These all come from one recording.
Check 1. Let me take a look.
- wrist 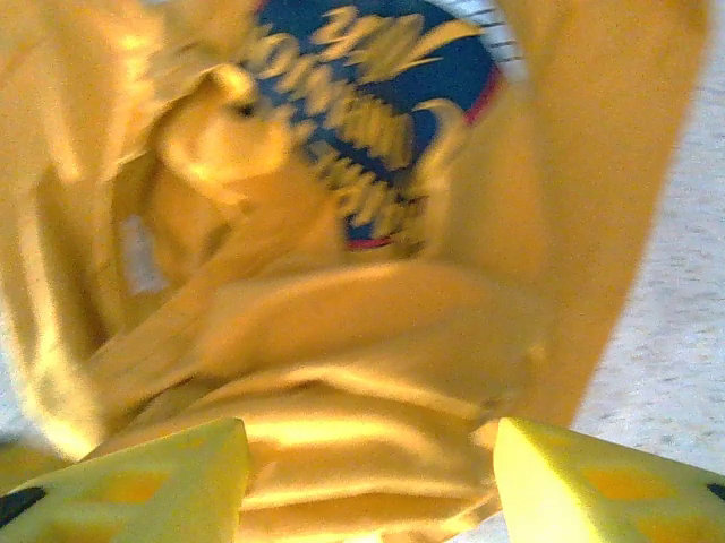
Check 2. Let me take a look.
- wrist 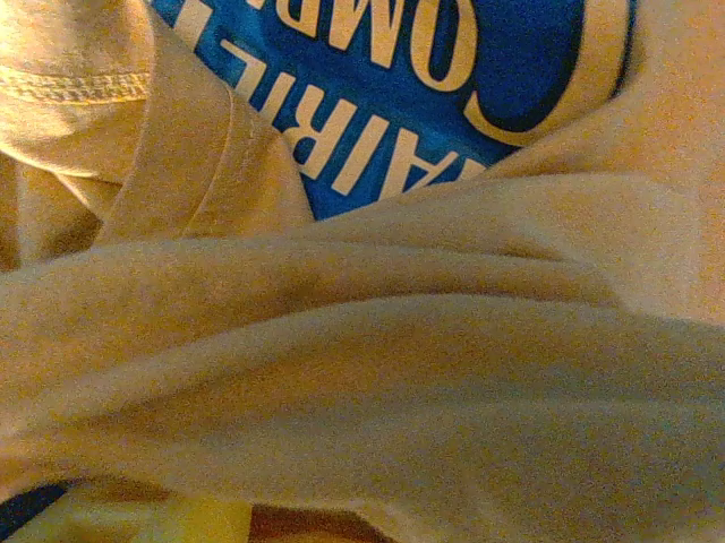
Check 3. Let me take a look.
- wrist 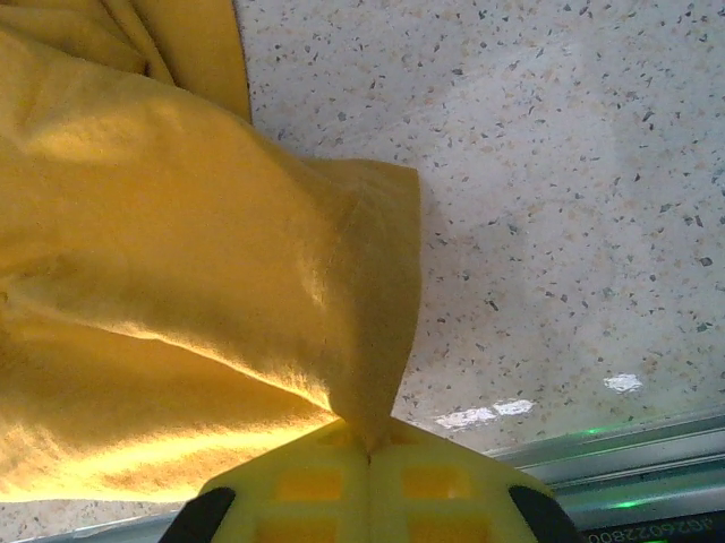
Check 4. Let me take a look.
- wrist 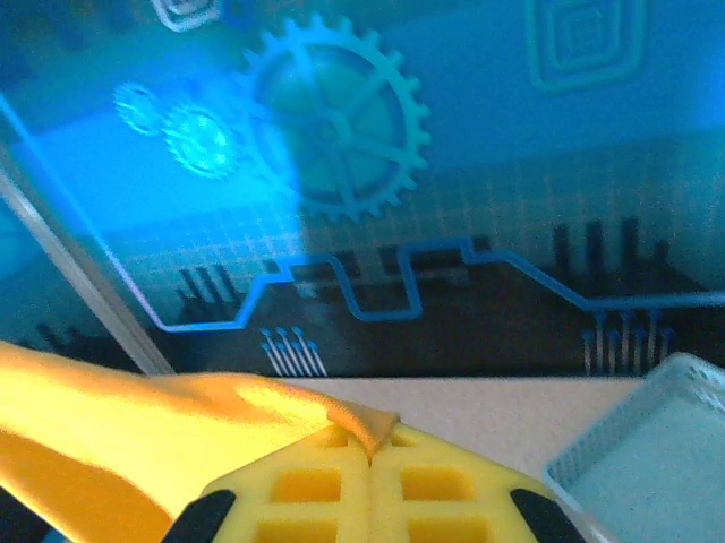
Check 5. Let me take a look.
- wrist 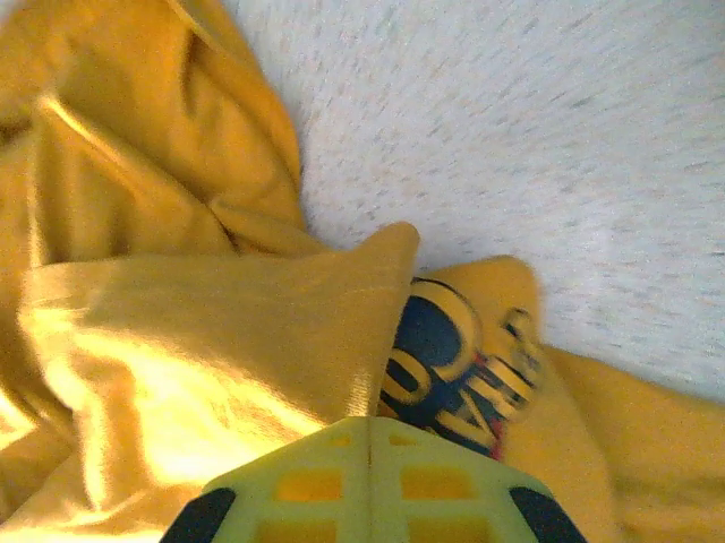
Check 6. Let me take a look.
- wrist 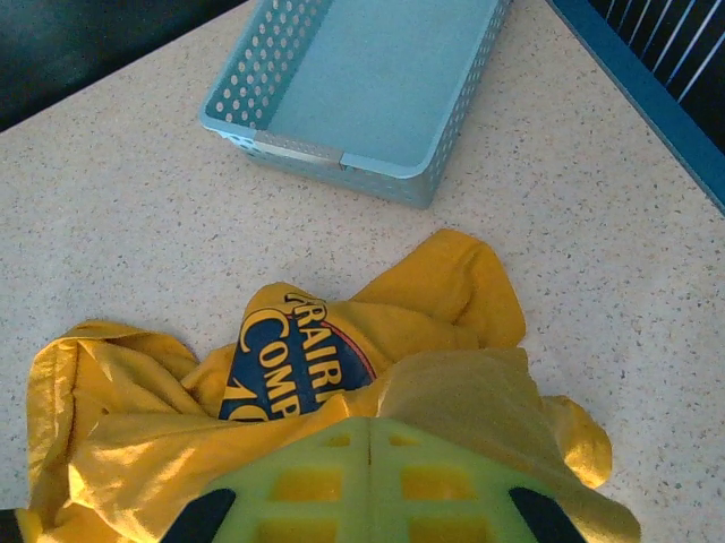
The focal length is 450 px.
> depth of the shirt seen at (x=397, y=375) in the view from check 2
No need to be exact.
About 63 millimeters.
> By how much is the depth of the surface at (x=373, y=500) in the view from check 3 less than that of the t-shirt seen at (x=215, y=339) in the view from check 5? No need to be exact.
91 millimeters.
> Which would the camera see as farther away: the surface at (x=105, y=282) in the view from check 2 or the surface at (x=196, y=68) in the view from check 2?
The surface at (x=196, y=68) in the view from check 2.
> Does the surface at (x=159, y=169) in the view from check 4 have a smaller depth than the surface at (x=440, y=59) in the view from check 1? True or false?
False.
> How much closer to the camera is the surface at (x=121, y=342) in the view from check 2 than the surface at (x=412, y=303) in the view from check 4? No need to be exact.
698 millimeters.
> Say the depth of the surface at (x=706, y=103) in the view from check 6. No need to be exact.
About 352 millimeters.
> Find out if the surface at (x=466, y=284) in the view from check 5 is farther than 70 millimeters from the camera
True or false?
True.
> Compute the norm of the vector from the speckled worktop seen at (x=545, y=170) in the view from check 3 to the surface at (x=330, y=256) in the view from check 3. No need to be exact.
About 95 millimeters.
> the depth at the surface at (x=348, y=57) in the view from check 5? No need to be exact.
About 231 millimeters.
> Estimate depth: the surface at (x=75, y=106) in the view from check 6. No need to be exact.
About 540 millimeters.
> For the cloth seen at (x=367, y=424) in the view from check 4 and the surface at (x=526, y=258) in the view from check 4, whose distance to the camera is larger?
The surface at (x=526, y=258) in the view from check 4.
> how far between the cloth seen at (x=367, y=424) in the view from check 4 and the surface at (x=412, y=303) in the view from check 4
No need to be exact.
About 684 millimeters.
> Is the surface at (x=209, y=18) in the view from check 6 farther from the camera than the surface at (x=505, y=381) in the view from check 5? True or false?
True.
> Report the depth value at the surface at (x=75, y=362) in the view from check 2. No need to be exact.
About 65 millimeters.
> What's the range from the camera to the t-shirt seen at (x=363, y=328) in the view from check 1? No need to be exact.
About 173 millimeters.
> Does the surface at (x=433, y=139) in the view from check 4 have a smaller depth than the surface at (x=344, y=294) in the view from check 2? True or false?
False.
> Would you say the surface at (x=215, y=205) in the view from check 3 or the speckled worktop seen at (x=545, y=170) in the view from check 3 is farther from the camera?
The speckled worktop seen at (x=545, y=170) in the view from check 3.
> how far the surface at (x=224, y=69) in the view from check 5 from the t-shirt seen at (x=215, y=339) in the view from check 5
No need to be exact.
About 151 millimeters.
